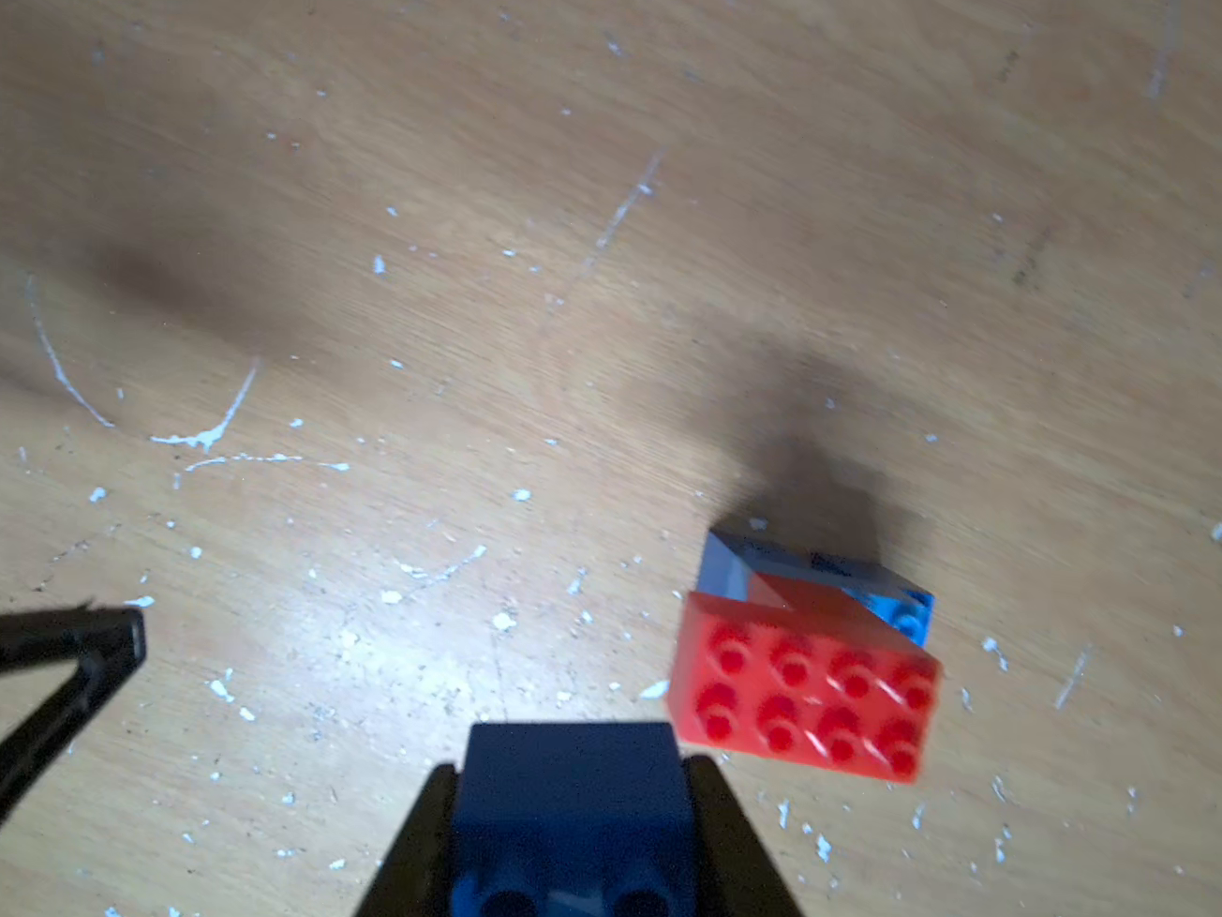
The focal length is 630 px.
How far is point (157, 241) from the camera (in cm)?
25.5
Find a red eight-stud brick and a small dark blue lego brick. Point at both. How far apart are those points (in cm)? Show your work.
Red eight-stud brick: pixel (811, 706), depth ≈ 15.9 cm
Small dark blue lego brick: pixel (572, 815), depth ≈ 7.3 cm
Gap across the image ≈ 6.7 cm
Depth gap = 15.9 − 7.3 = 8.6 cm
Distance = √(gap across the image² + depth gap²) = √(6.7² + 8.6²) = 10.9 cm
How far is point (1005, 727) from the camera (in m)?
0.282
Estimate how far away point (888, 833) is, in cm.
28.5
